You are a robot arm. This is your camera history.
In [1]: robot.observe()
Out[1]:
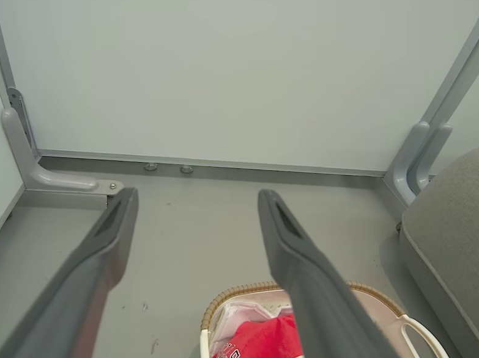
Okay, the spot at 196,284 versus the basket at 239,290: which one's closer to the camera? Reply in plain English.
In this photo, of the spot at 196,284 and the basket at 239,290, the one closer to the camera is the basket at 239,290.
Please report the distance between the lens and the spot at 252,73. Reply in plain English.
The depth of the spot at 252,73 is 67.9 cm.
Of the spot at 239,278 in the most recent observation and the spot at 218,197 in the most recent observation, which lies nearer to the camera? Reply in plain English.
Measured from the camera, the closer of the spot at 239,278 in the most recent observation and the spot at 218,197 in the most recent observation is the spot at 239,278 in the most recent observation.
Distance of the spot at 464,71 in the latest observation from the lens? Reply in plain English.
The depth of the spot at 464,71 in the latest observation is 75.9 cm.
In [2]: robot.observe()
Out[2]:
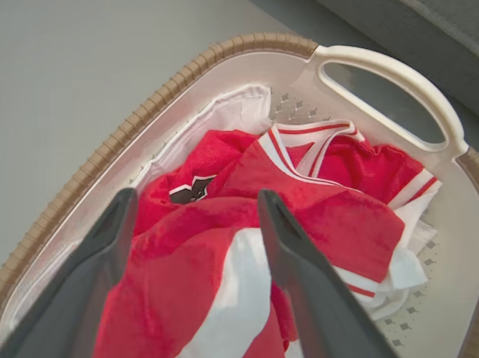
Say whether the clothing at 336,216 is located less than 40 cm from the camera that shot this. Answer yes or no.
yes
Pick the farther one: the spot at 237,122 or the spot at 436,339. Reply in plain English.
Between the spot at 237,122 and the spot at 436,339, the object deeper in the scene is the spot at 237,122.
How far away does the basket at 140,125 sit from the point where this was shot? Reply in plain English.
Looking through the camera, the basket at 140,125 is about 19.8 cm away.
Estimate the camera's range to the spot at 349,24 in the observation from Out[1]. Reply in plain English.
The spot at 349,24 in the observation from Out[1] appears at a camera distance of 65.4 cm.
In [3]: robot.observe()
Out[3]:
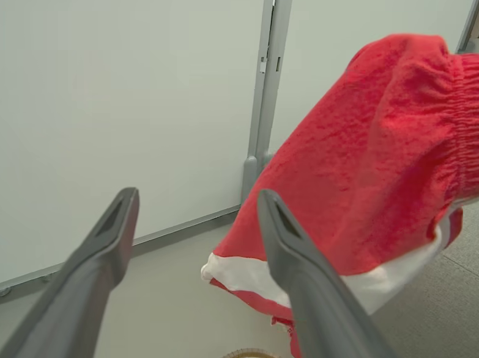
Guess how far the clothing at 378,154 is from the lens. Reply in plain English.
The clothing at 378,154 lies at roughly 17.1 cm from the camera.
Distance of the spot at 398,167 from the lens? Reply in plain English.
The spot at 398,167 is at a depth of 16.3 cm.
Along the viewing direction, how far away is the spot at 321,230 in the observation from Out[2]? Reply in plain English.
The spot at 321,230 in the observation from Out[2] appears at a camera distance of 21.1 cm.
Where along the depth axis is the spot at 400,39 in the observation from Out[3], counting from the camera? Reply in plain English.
The spot at 400,39 in the observation from Out[3] sits 17.7 cm from the camera.
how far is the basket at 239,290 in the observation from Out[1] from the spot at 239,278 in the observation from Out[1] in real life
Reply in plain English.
Measured in 3D, the distance from the spot at 239,278 in the observation from Out[1] to the basket at 239,290 in the observation from Out[1] is 20.5 cm.
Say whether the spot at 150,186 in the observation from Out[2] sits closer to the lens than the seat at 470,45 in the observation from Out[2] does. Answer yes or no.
yes
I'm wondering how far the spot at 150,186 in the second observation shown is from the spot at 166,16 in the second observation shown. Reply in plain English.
The spot at 166,16 in the second observation shown and the spot at 150,186 in the second observation shown sit about 28.3 cm from each other.
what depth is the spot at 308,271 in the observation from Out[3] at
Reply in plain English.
Relative to the camera, the spot at 308,271 in the observation from Out[3] sits at a depth of 8.6 cm.
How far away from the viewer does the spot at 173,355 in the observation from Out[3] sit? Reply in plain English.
The camera is separated from the spot at 173,355 in the observation from Out[3] by 56.9 cm.
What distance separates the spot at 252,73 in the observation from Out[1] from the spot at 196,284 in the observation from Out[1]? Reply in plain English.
The Euclidean distance from the spot at 252,73 in the observation from Out[1] to the spot at 196,284 in the observation from Out[1] measures 46.7 cm.
